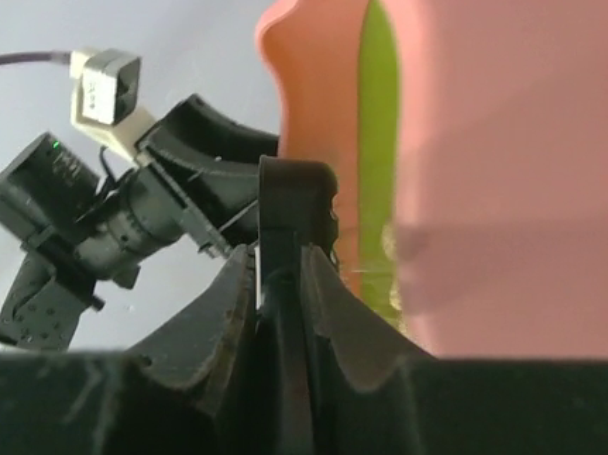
(1) i need the depth for point (89,286)
Reply in plain English.
Solution: Point (89,286) has a depth from the camera of 42.6 centimetres.
(2) Depth to point (129,248), please. Reply in plain English.
Solution: Point (129,248) is at a depth of 40.5 centimetres.
(3) What's the camera depth reading for point (405,126)? Reply in plain English.
Solution: Point (405,126) appears at a camera distance of 16.0 centimetres.
(4) Compute the depth of point (47,273) in camera coordinates. Reply in plain English.
Solution: The depth of point (47,273) is 40.8 centimetres.
(5) Verify: point (272,404) has smaller depth from the camera than point (428,238). Return a boolean.
Solution: True
(6) What is the depth value of point (576,302)? Reply in plain English.
Solution: Seen from the camera, point (576,302) lies at a depth of 14.6 centimetres.
